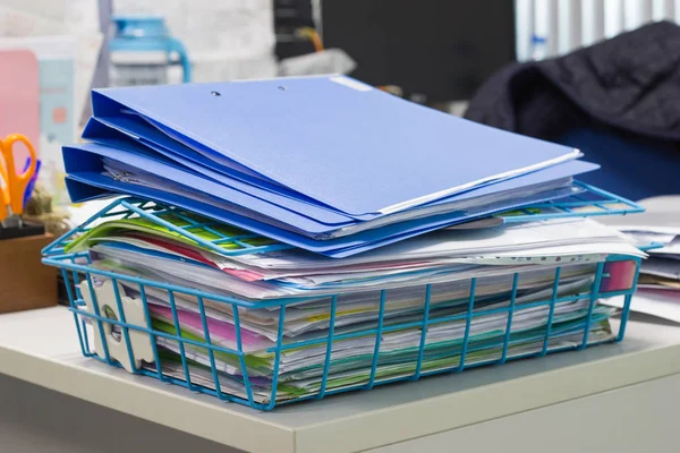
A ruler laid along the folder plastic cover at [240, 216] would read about 35.0 centimeters.
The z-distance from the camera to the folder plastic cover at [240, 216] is 100.8 centimeters.
